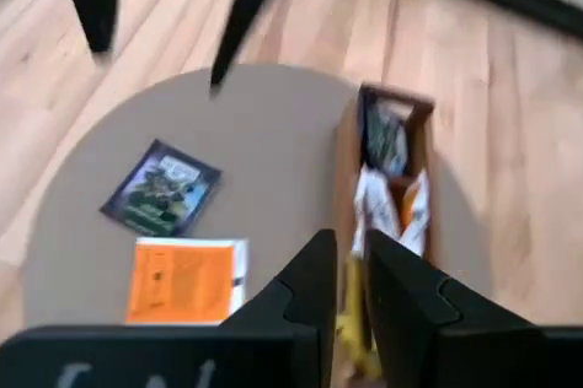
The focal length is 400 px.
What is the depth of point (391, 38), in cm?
49.0
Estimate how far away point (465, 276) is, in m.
0.363
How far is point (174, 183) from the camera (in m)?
0.322
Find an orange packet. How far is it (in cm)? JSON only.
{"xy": [187, 270], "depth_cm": 29.4}
